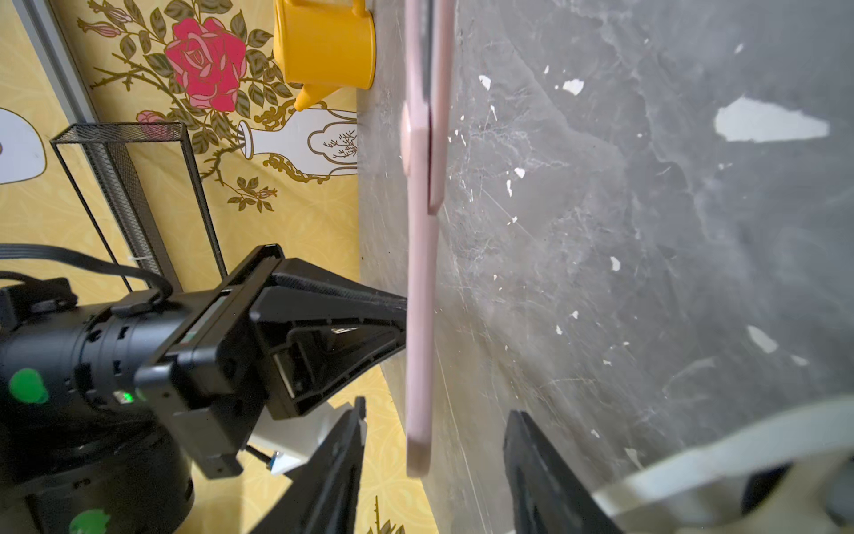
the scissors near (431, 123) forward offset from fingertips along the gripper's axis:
0.5 in
